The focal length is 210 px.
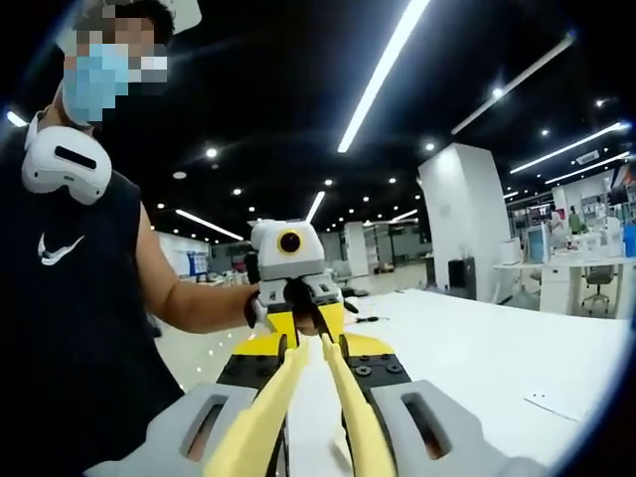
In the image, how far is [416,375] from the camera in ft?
1.75

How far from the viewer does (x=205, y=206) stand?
14.208 ft

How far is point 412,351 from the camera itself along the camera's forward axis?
703mm

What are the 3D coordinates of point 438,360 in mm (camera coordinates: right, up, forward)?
(453, -425, 578)

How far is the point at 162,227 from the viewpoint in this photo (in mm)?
4794

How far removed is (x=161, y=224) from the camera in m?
4.69

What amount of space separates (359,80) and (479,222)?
2.31m

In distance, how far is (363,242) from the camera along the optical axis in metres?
5.61

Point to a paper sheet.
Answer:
[556, 402]

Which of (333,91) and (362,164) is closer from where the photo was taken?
(333,91)

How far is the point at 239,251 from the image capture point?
5.80m

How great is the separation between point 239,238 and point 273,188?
7.288 ft

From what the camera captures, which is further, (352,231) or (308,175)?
(352,231)

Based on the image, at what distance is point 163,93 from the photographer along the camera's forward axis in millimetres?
1311

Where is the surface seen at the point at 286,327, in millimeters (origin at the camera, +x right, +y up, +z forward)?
(-25, -76, 179)

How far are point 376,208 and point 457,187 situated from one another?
277.2 centimetres

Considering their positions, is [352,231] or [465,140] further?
[352,231]

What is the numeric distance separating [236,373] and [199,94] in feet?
7.98
